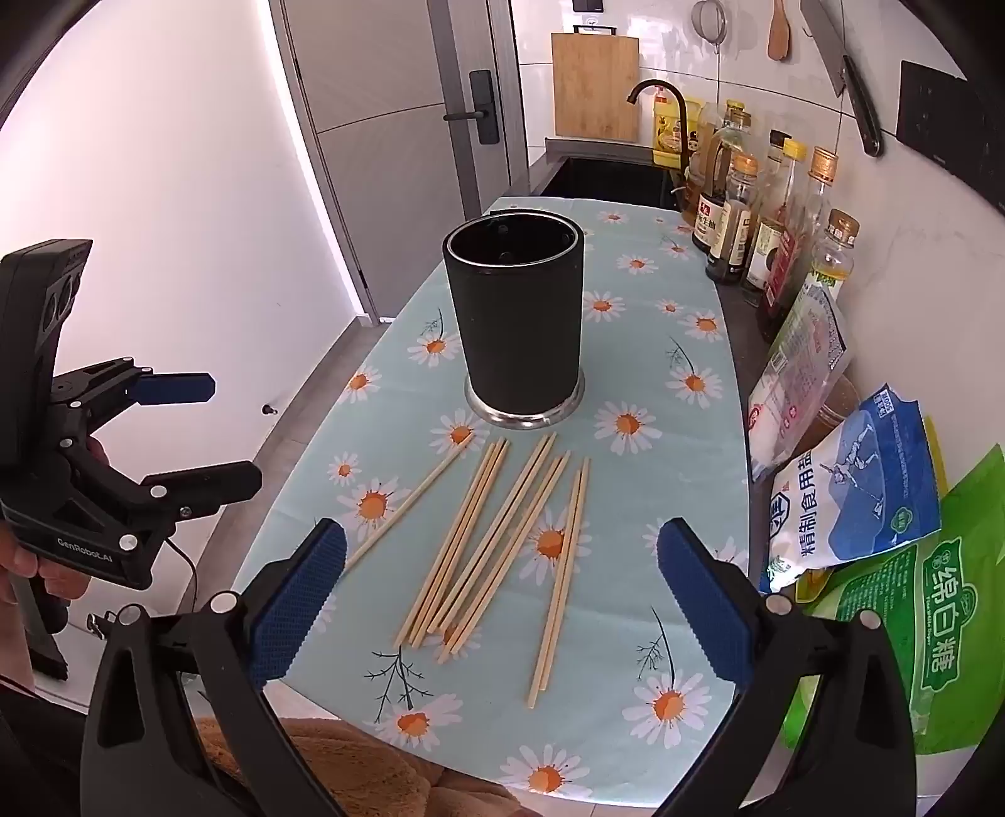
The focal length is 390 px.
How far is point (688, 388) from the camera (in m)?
0.36
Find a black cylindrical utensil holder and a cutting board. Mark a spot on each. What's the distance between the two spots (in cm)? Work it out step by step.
Black cylindrical utensil holder: pixel (500, 247), depth ≈ 32.0 cm
Cutting board: pixel (591, 97), depth ≈ 82.0 cm
Gap in the image plane ≈ 83.4 cm
Depth gap = 82.0 − 32.0 = 50.0 cm
Straight-line distance = √(gap in the image plane² + depth gap²) = √(83.4² + 50.0²) = 97.2 cm
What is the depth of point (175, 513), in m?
0.10
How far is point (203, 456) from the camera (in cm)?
117.2
